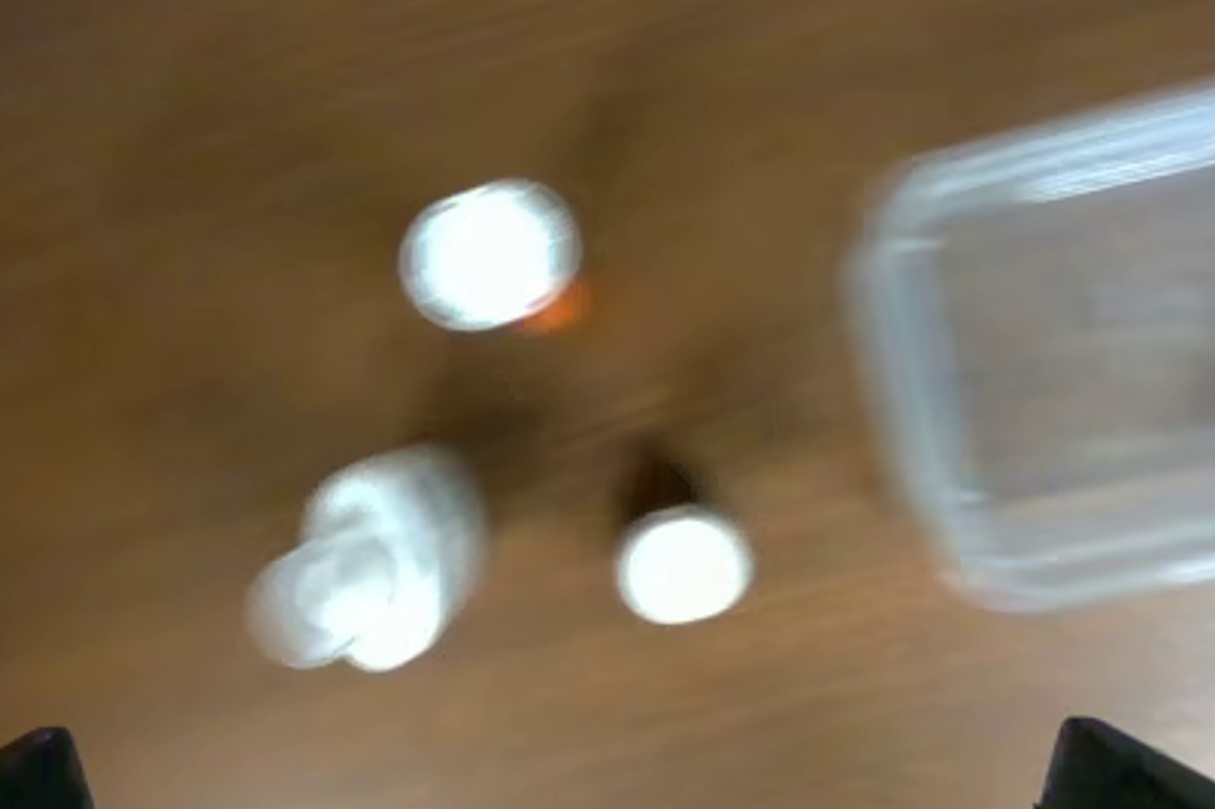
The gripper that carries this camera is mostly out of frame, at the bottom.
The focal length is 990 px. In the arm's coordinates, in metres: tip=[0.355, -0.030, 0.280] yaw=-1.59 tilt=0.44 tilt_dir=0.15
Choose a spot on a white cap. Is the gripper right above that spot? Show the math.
White cap: pixel (683, 574)
Where the gripper would land: (632, 500)
Gap right in the image ~ 0.017 m
Gap up in the image ~ -0.011 m
Image right, in the arm's axes = (cos(yaw), sin(yaw)) = (cos(-1.59), sin(-1.59)) = (-0.019, -1.000)
Image up, in the arm's axes = (-sin(yaw), cos(yaw)) = (1.000, -0.019)
Move = gap right * image right + gap up * image up = 0.017 * (-0.019, -1.000) + (-0.011) * (1.000, -0.019) = (-0.011, -0.017) m
Target = tip + move = (0.355, -0.030) + (-0.011, -0.017) = (0.344, -0.047) m
Distance to move = sqrt((-0.011)**2 + (-0.017)**2) = 0.02025 m
Lined up (within 0.02 m)? 0.02025 >= 0.02, so no
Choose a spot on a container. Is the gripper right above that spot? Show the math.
Container: pixel (1195, 289)
Where the gripper would land: (632, 500)
Gap right in the image ~ 0.210 m
Gap up in the image ~ 0.081 m
Image right, in the arm's axes = (cos(yaw), sin(yaw)) = (cos(-1.59), sin(-1.59)) = (-0.019, -1.000)
Image up, in the arm's axes = (-sin(yaw), cos(yaw)) = (1.000, -0.019)
Move = gap right * image right + gap up * image up = 0.210 * (-0.019, -1.000) + 0.081 * (1.000, -0.019) = (0.077, -0.212) m
Target = tip + move = (0.355, -0.030) + (0.077, -0.212) = (0.432, -0.242) m
Distance to move = sqrt(0.077**2 + (-0.212)**2) = 0.226 m
Lined up (within 0.02 m)? 0.226 >= 0.02, so no
